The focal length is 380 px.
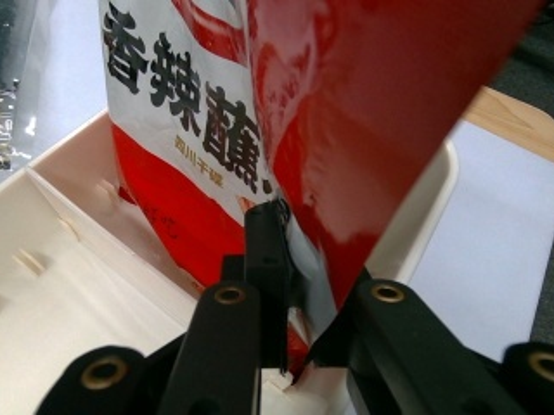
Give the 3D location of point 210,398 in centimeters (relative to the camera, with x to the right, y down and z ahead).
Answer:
(-0.8, 2.4, 4.7)

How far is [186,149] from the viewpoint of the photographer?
13.0cm

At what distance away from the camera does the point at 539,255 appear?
0.225 m

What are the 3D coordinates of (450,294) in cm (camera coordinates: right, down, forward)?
(9.2, 4.7, 20.5)

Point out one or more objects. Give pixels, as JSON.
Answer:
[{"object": "red bag", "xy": [234, 130]}]

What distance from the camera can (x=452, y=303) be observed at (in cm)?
20.2

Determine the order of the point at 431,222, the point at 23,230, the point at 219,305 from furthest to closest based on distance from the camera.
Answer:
the point at 23,230
the point at 431,222
the point at 219,305

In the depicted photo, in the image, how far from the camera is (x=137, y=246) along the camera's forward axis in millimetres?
188

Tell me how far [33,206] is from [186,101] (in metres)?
0.093

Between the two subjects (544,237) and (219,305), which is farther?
(544,237)

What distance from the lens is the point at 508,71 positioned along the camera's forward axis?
4.652 feet

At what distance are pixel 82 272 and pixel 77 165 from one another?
52 millimetres

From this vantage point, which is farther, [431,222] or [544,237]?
[544,237]

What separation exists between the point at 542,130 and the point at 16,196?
362mm

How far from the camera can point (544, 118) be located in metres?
0.319

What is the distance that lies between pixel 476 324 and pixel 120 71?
204 millimetres

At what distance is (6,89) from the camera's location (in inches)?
8.34

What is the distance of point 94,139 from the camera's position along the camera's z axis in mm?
169
